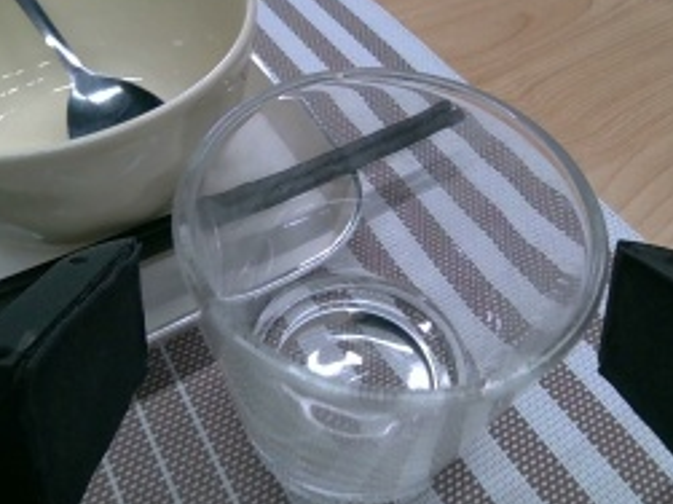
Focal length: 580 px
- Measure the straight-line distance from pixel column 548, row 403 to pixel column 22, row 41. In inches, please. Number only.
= 8.2
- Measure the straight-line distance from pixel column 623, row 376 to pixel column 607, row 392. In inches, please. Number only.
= 3.7
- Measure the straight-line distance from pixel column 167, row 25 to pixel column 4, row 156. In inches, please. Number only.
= 3.9
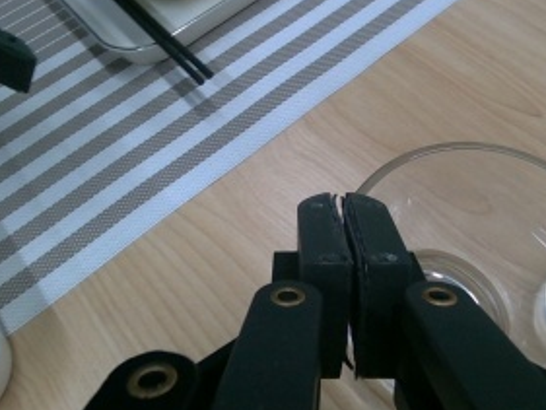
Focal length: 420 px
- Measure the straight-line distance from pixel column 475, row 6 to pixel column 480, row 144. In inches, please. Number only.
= 4.1
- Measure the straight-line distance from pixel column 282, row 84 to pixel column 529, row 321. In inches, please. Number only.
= 6.8
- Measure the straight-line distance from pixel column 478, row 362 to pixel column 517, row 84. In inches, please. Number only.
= 8.4
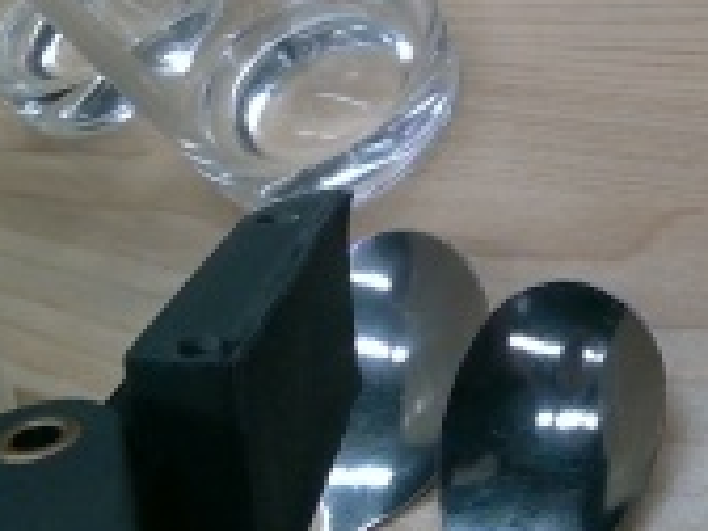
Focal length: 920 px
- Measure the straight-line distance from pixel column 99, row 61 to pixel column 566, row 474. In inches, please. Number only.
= 4.3
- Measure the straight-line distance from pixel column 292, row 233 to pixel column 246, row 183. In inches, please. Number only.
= 4.5
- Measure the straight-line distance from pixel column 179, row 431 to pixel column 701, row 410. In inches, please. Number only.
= 4.0
